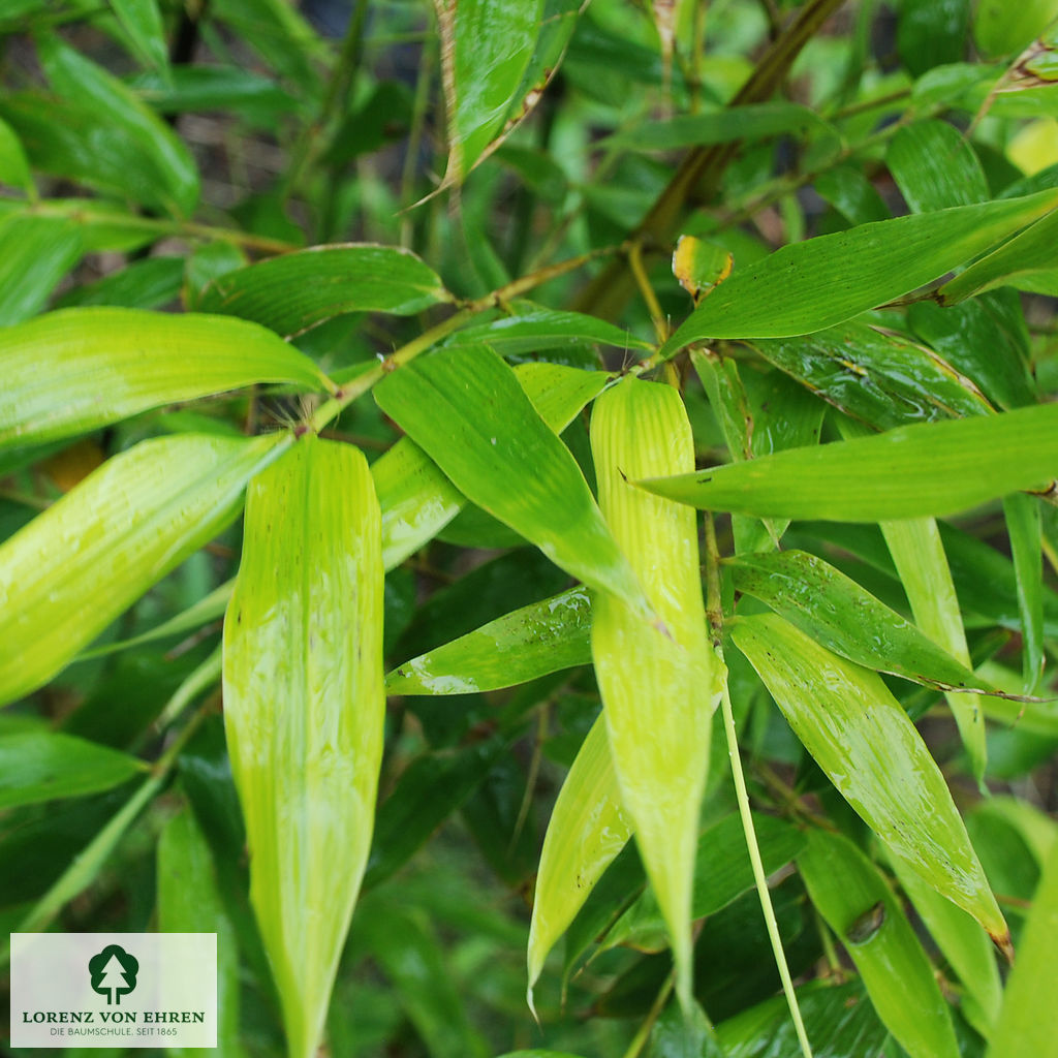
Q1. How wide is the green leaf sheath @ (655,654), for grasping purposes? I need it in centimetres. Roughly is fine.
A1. 2 cm

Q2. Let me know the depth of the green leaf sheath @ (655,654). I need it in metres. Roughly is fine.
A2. 0.22 m

